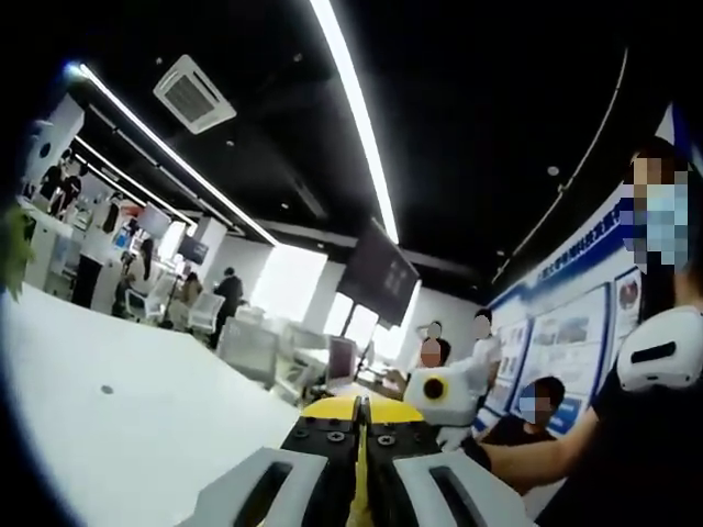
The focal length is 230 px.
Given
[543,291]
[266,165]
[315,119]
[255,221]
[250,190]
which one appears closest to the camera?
[315,119]

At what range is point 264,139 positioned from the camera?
2153 millimetres

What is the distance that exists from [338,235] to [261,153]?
2.259 meters

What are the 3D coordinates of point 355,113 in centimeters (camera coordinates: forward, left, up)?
(133.4, 5.8, 125.0)

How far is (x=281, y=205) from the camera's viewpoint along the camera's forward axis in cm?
381.9

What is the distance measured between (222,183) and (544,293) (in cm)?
513.8

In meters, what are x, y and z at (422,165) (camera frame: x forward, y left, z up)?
(2.108, -0.607, 1.255)

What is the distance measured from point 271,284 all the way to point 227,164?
3229 mm

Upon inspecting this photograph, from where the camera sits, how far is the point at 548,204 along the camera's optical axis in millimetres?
1781

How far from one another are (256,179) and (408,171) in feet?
7.624

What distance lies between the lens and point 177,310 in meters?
2.420

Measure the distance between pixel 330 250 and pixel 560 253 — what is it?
15.286 ft

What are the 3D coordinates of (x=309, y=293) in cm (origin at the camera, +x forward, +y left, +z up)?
(528.7, 125.1, -15.5)

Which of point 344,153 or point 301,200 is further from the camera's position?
point 301,200

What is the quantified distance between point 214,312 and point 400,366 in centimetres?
348.6

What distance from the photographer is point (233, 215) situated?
196.83 inches

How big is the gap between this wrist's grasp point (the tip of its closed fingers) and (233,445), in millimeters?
549

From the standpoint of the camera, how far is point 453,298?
188.52 inches

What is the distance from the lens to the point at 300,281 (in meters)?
5.384

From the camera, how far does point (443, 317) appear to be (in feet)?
15.337

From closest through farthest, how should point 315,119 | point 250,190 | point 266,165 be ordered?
point 315,119 → point 266,165 → point 250,190

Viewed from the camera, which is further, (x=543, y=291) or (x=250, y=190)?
(x=250, y=190)

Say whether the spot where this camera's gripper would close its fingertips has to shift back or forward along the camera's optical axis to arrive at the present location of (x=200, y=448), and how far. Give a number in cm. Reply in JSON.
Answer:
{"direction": "forward", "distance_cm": 20.1}

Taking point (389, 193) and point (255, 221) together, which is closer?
point (389, 193)

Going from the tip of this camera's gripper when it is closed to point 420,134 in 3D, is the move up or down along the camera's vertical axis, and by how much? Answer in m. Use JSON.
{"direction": "up", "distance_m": 1.423}

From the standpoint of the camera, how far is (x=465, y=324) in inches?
179.62

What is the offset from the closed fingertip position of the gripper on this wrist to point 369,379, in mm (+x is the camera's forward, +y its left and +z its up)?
(1712, -55, -719)
